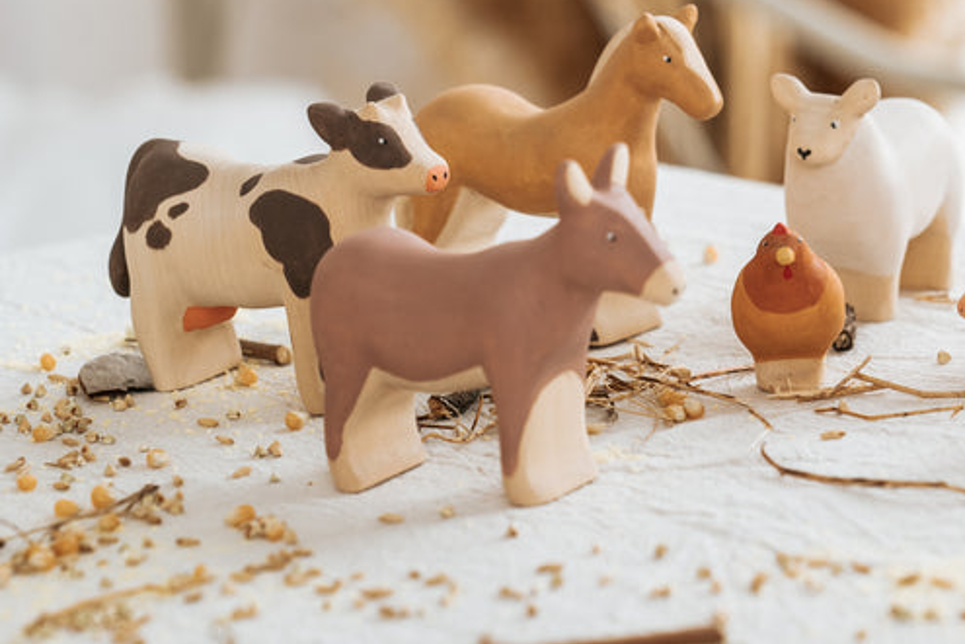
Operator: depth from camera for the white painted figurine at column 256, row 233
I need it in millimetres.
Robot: 971 millimeters
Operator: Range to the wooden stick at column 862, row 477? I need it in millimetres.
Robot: 904 millimeters
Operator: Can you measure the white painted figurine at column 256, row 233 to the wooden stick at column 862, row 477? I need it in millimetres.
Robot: 203 millimeters
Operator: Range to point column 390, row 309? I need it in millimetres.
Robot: 904 millimeters
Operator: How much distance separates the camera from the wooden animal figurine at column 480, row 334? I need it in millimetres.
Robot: 897 millimeters
